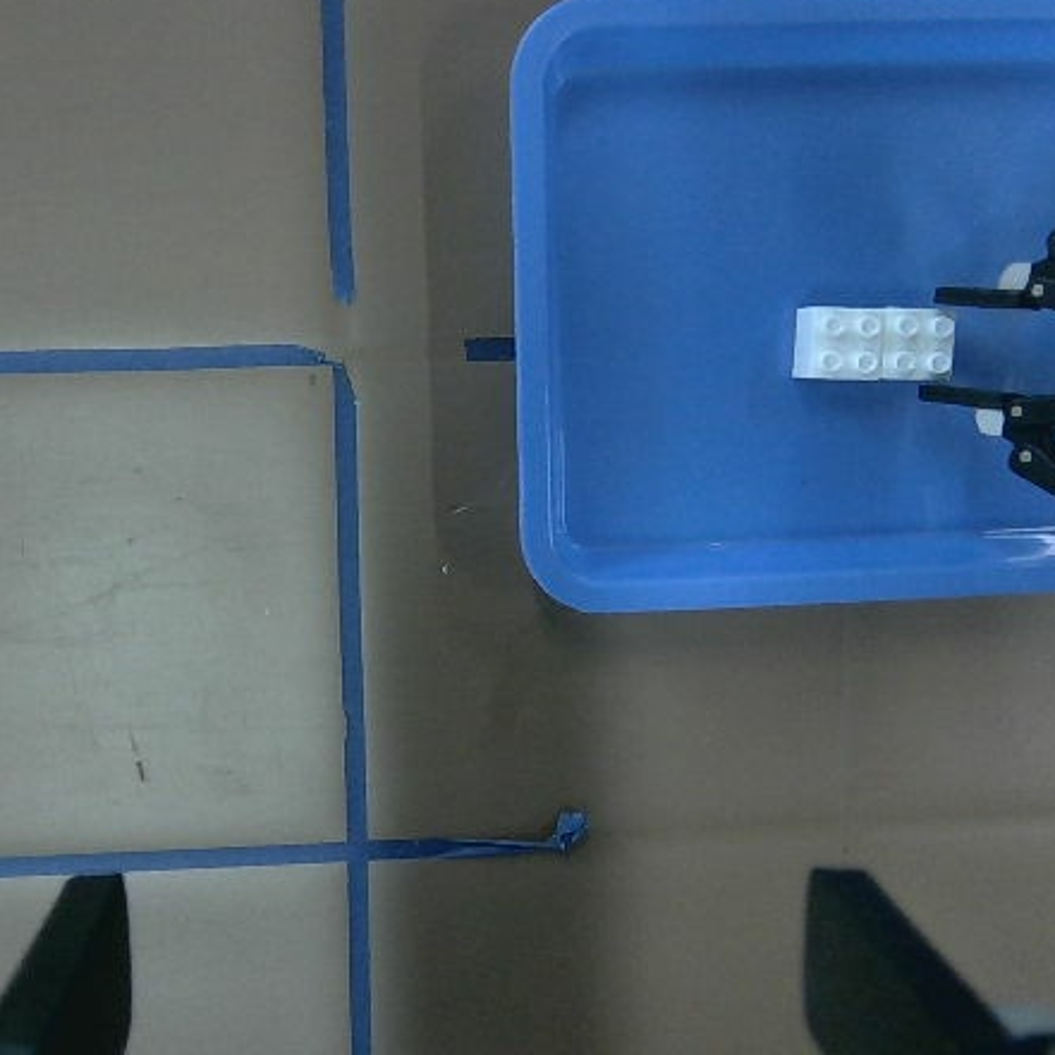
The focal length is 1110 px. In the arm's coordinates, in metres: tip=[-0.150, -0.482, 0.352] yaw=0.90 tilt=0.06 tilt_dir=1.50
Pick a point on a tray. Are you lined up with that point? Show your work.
Tray: at (740, 156)
Spot straight below the gripper: (381, 548)
Gap right in the picture ≈ 0.165 m
Gap up in the picture ≈ 0.176 m
Picture right, in the arm's axes = (cos(yaw), sin(yaw)) = (cos(0.90), sin(0.90)) = (0.622, 0.783)
Picture up, in the arm's axes = (-sin(yaw), cos(yaw)) = (-0.783, 0.622)
Move = gap right × picture right + gap up × picture up = 0.165 × (0.622, 0.783) + 0.176 × (-0.783, 0.622) = (-0.035, 0.239) m
New position = tip + move = (-0.150, -0.482) + (-0.035, 0.239) = (-0.185, -0.243) m
Length of the move = √((-0.035)² + 0.239²) = 0.242 m
Lined up (within 0.02 m)? 0.242 ≥ 0.02, so no
